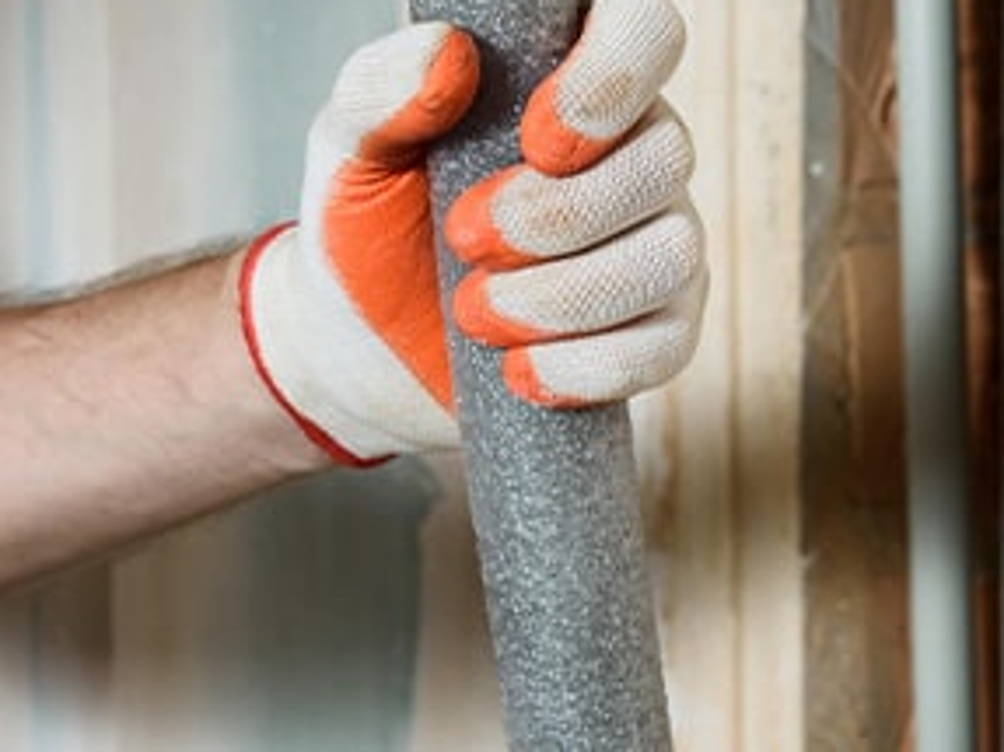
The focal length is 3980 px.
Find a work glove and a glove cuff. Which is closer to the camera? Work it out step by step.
Work glove: pixel (515, 232), depth ≈ 102.2 cm
Glove cuff: pixel (267, 365), depth ≈ 117.7 cm
Compare the depths: 102.2 < 117.7
Closer to the camera: work glove
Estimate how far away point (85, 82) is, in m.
1.410
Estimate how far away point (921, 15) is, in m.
1.233
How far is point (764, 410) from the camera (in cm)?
131.1
